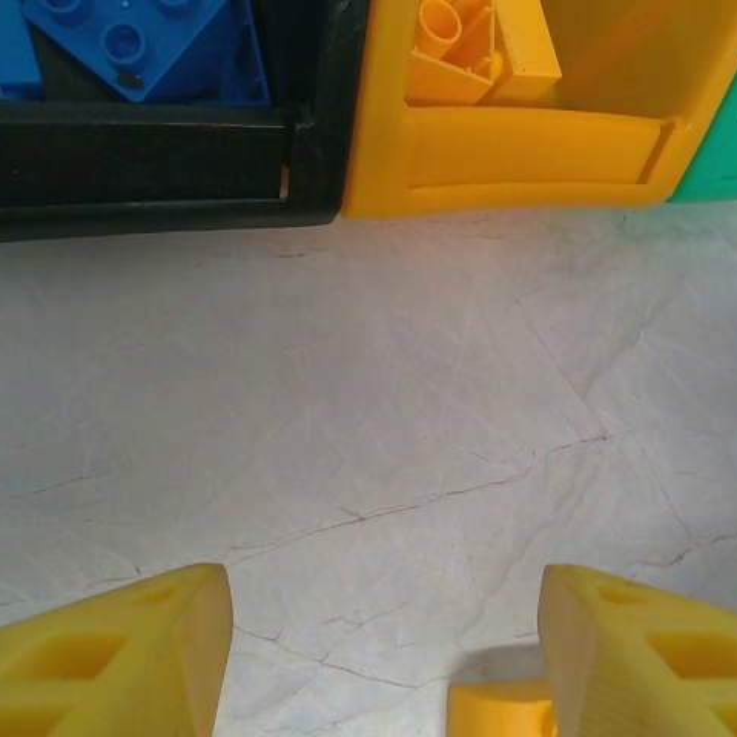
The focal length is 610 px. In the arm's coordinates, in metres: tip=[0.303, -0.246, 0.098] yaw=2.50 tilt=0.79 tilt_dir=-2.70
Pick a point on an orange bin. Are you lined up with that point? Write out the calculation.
Orange bin: pixel (647, 69)
Where the gripper would land if lowered straight down: (260, 562)
Error right in the picture ≈ 0.108 m
Error up in the picture ≈ 0.152 m
Picture right, in the arm's axes = (cos(yaw), sin(yaw)) = (cos(2.50), sin(2.50)) = (-0.801, 0.598)
Picture up, in the arm's axes = (-sin(yaw), cos(yaw)) = (-0.598, -0.801)
Move = error right · picture right + error up · picture up = 0.108 · (-0.801, 0.598) + 0.152 · (-0.598, -0.801) = (-0.177, -0.057) m
Target = tip + move = (0.303, -0.246) + (-0.177, -0.057) = (0.126, -0.303) m
Distance to move = √((-0.177)² + (-0.057)²) = 0.186 m
Lined up (within 0.02 m)? 0.186 ≥ 0.02, so no
